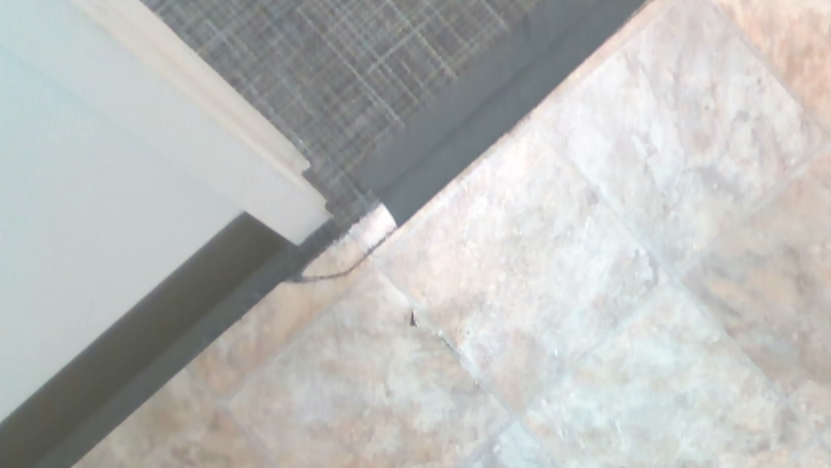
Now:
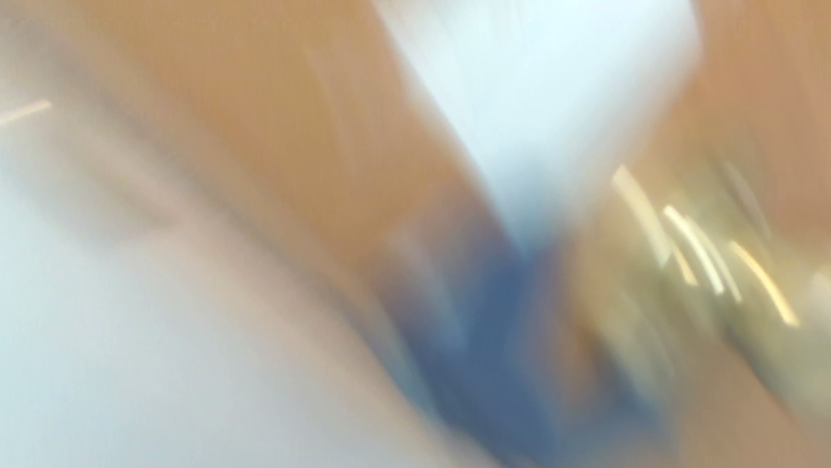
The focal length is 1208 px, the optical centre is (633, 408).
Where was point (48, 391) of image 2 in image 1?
out of view
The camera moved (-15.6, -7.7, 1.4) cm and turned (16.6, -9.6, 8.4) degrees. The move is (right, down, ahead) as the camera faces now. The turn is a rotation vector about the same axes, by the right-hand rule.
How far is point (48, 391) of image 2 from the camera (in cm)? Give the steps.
In image 1: out of view, so can't triangulate
Depth by eye ≈ 51.1 cm
